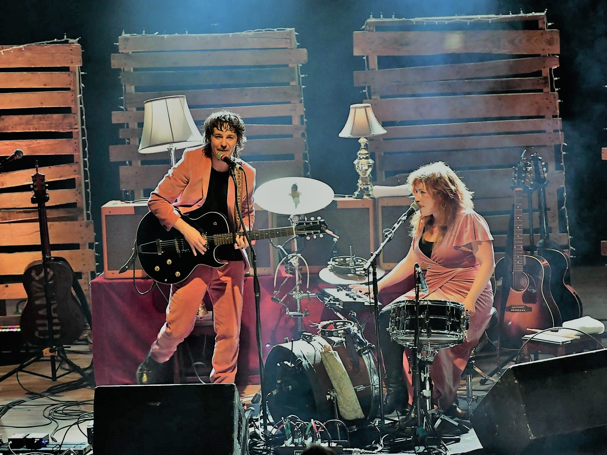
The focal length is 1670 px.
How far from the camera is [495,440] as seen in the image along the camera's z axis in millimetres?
9991

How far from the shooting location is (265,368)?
11396 mm

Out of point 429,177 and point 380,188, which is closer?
point 429,177

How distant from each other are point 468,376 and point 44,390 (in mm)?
3439

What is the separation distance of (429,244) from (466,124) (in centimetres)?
428

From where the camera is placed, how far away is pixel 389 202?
43.5 ft

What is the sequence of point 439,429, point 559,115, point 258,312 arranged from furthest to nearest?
point 559,115
point 439,429
point 258,312

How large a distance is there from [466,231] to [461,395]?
1616 mm

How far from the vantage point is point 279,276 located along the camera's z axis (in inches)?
527

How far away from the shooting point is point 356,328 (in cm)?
1119

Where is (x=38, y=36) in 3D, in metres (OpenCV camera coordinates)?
(-2.64, -1.91, 16.59)

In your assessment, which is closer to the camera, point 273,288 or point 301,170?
point 273,288

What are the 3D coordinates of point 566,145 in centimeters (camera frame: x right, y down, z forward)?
(284, -88, 1803)

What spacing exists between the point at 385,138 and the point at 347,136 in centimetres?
161

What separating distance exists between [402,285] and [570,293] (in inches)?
52.9

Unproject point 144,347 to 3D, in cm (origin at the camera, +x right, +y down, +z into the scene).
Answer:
(-125, 94, 1306)

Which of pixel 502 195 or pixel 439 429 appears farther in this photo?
pixel 502 195

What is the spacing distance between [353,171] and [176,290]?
5.90 metres

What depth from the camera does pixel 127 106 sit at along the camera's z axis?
15505 mm

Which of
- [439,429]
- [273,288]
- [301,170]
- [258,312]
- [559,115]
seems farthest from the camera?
[559,115]

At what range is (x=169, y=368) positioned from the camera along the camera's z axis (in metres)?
12.4

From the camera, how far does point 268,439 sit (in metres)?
10.1

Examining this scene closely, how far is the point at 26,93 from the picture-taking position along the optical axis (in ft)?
51.7
